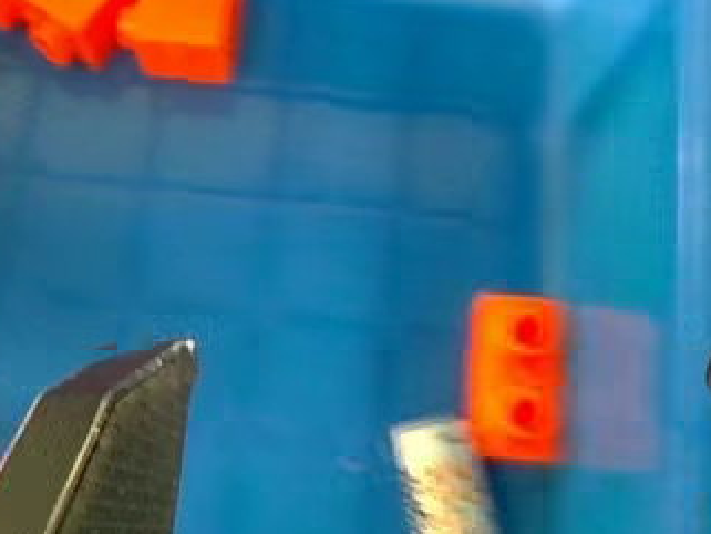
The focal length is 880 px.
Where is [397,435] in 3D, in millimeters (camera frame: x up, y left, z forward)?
(-34, -8, 174)

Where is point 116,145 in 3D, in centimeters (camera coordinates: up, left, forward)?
(2.6, 5.2, 18.9)

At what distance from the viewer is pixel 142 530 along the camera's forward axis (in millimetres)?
79

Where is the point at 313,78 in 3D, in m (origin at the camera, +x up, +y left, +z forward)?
(0.042, 0.009, 0.196)

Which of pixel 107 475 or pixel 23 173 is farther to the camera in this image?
pixel 23 173

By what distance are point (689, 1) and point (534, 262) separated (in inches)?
2.44

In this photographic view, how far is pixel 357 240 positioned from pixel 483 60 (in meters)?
0.052

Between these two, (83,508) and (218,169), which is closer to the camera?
(83,508)

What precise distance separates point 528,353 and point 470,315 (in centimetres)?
1.8

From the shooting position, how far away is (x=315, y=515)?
6.62 inches

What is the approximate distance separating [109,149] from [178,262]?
1.18 inches

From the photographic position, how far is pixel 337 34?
199mm

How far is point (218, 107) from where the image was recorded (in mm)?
193

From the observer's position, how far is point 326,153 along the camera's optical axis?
191mm

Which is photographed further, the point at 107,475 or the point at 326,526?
the point at 326,526

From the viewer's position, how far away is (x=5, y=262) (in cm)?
18.0

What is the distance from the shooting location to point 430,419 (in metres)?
0.175

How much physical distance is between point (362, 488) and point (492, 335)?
3.9 centimetres

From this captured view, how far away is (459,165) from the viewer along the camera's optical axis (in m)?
0.193

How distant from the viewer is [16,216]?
0.601 feet

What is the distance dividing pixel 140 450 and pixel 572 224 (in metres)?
0.124
